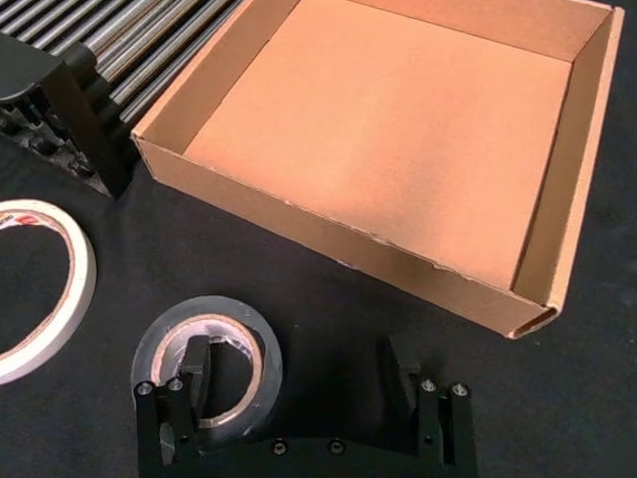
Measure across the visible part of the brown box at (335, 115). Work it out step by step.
Actual size ≈ 20.1 cm
Endpoints: (180, 76), (589, 179)
Size in pixels = sqrt((589 - 180)^2 + (179 - 76)^2) = 422 px
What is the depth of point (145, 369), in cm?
17.9
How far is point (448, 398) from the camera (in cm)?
15.2
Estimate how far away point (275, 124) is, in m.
0.263
